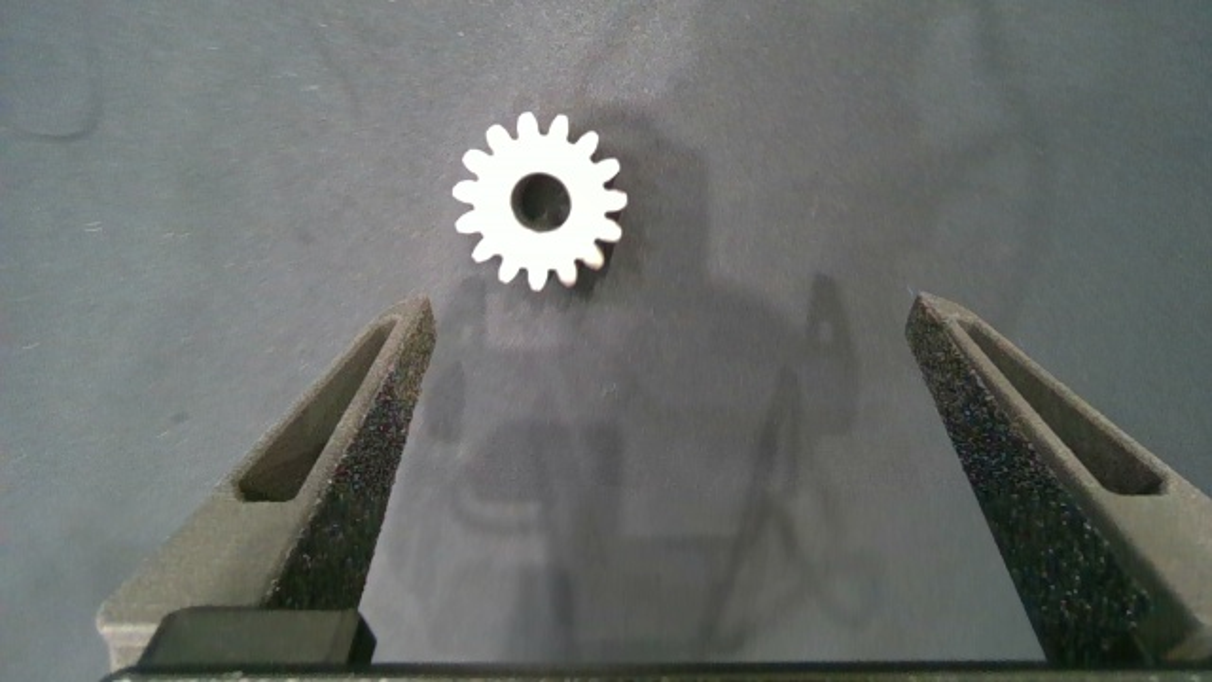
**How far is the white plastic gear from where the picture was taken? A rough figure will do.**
15 cm

